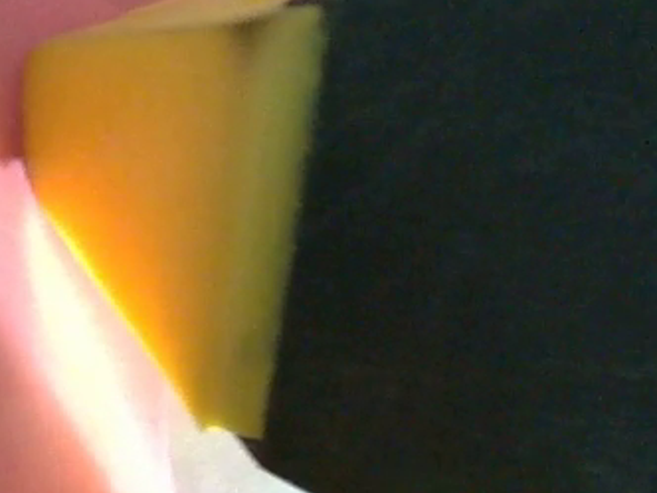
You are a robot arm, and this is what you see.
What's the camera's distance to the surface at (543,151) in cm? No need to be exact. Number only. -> 5
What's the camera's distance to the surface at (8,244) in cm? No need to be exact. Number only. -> 8
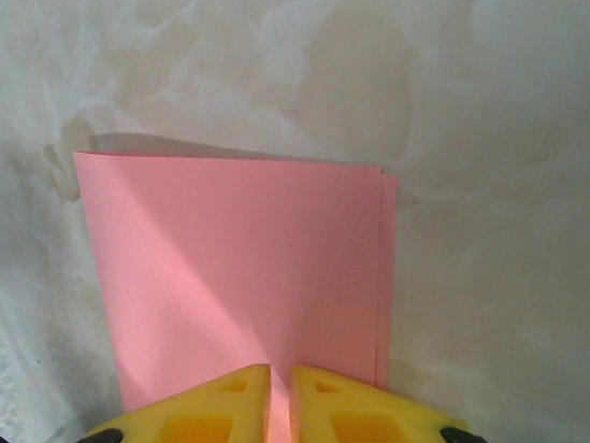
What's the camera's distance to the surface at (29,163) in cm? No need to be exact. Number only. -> 16
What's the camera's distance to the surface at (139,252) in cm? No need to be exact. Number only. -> 12
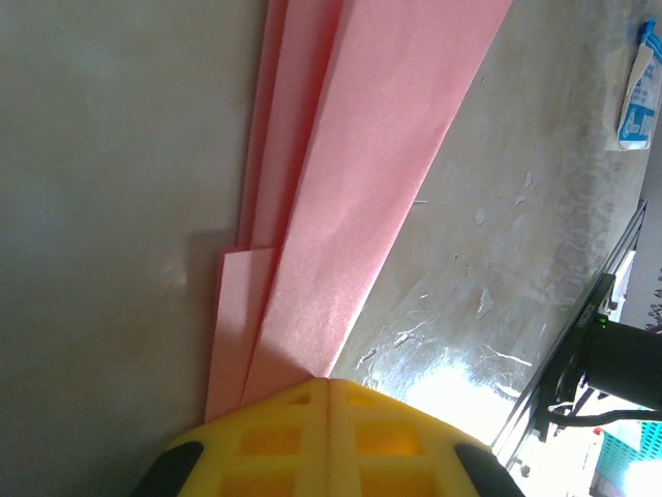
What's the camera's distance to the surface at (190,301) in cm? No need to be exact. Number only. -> 7
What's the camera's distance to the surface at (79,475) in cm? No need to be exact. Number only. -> 6
